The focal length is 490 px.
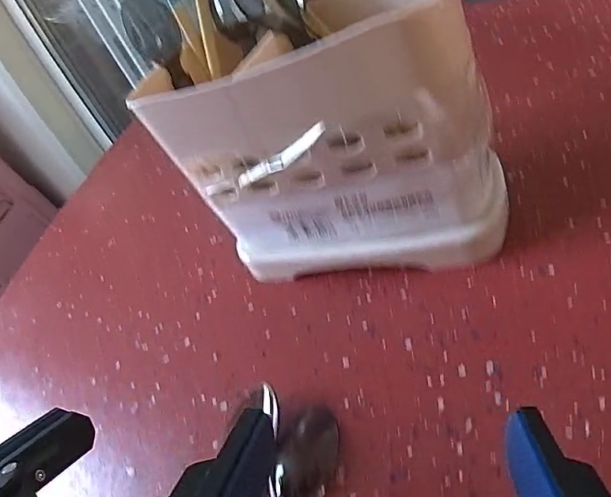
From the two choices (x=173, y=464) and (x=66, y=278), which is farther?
(x=66, y=278)

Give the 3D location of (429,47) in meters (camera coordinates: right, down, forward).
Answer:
(0.042, -0.073, 0.161)

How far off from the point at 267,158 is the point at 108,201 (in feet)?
1.158

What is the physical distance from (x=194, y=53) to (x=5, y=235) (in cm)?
137.7

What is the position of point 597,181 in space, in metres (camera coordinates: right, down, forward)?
(0.158, -0.041, 0.232)

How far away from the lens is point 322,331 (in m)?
0.247

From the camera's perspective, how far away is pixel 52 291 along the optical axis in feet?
1.421

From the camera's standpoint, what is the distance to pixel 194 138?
0.717 ft

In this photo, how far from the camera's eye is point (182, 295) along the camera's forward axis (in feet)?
1.062

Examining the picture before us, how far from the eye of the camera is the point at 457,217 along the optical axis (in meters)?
0.218

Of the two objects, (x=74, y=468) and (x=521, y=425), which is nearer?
(x=521, y=425)

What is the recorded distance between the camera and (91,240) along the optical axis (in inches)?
18.23

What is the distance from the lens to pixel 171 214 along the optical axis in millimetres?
410

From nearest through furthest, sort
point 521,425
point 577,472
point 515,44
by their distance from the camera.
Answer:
point 577,472, point 521,425, point 515,44

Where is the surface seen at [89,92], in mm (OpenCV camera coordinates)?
(-542, -389, 1081)

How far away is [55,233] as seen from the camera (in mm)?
534

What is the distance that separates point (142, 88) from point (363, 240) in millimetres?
140

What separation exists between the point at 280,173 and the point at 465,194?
85mm

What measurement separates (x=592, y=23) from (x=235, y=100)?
0.360 m

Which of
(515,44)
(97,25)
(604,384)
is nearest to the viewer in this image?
(604,384)

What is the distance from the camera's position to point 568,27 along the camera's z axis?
0.367 m

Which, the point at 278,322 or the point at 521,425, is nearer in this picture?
the point at 521,425

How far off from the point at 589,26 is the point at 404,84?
319mm
